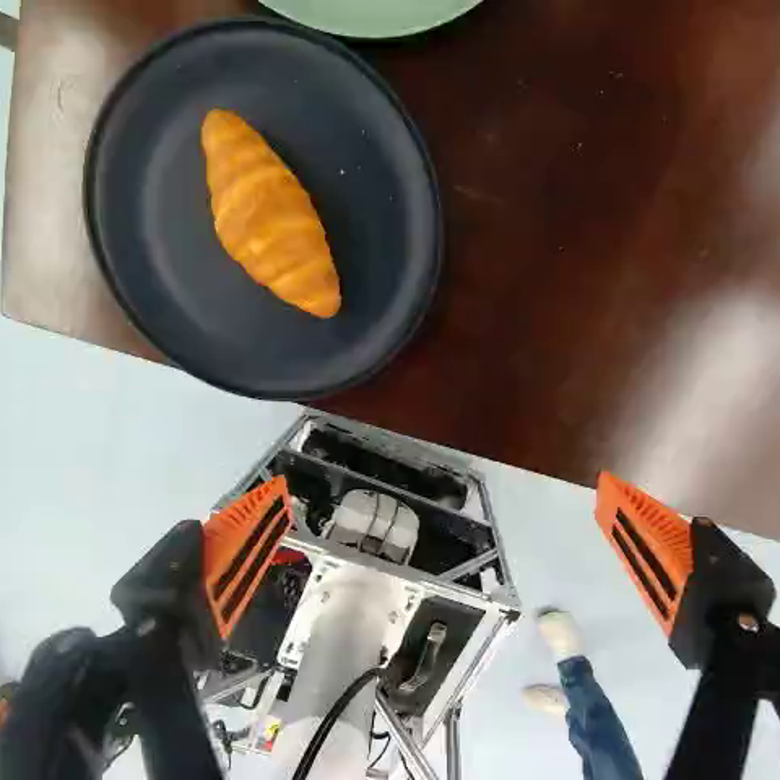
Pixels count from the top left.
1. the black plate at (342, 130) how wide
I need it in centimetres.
Probably around 25.3 centimetres.
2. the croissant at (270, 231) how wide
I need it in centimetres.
Probably around 6.7 centimetres.
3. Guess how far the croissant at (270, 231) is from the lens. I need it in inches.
Somewhere near 9.9 inches.
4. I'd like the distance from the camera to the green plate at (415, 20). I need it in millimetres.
That's 247 millimetres.
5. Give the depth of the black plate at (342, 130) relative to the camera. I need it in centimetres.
I'd estimate 26.9 centimetres.
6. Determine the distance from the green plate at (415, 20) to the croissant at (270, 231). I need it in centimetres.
~16.6 centimetres
